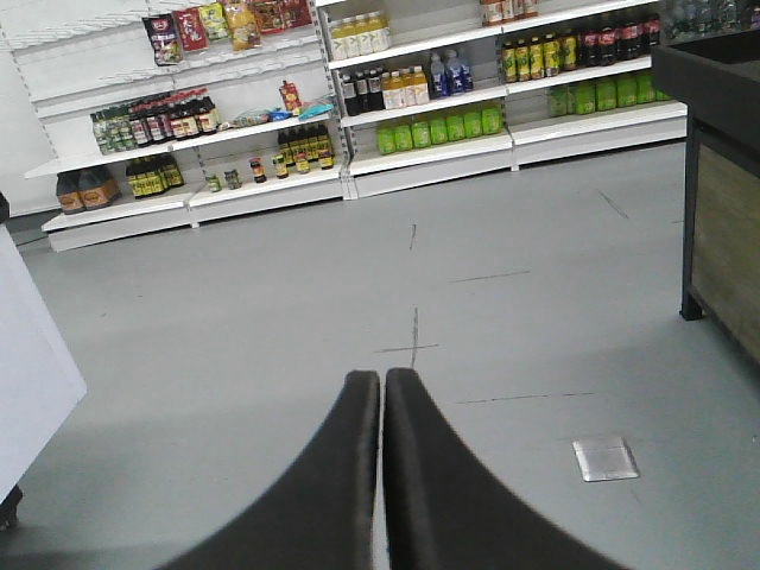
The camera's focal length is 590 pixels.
- Does the floor plate measure less than 0.2 m from side to side? Return a boolean.
- true
- Find the real distance, not the image one, between the stand and the floor plate. Roughly is fine.
- Best guess: 0.6 m.
